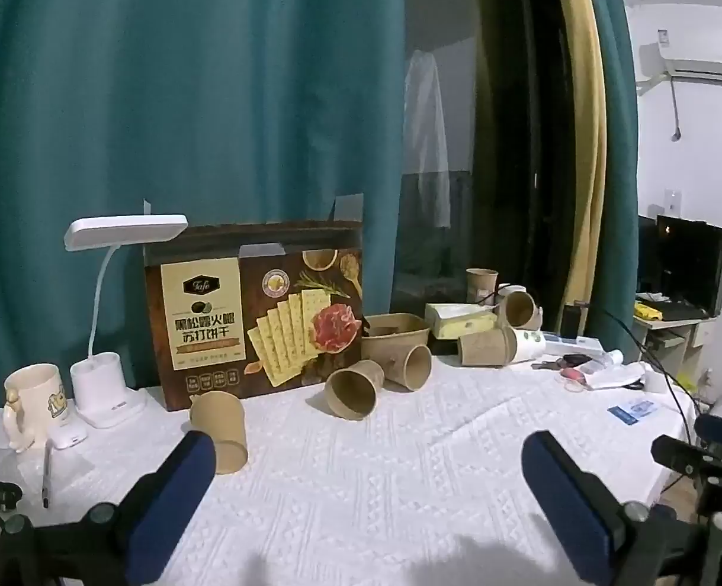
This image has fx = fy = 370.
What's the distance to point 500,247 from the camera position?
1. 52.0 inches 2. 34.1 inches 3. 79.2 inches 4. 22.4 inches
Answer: 1. 52.0 inches
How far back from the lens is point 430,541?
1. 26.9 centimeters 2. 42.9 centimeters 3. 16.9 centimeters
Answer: 1. 26.9 centimeters
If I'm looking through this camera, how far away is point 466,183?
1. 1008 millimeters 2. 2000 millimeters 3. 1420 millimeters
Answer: 3. 1420 millimeters
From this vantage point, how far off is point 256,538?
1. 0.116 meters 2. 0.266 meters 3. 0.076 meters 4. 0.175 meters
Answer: 2. 0.266 meters
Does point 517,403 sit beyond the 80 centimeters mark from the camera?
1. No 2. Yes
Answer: 1. No
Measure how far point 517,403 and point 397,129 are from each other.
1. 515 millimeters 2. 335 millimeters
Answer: 1. 515 millimeters
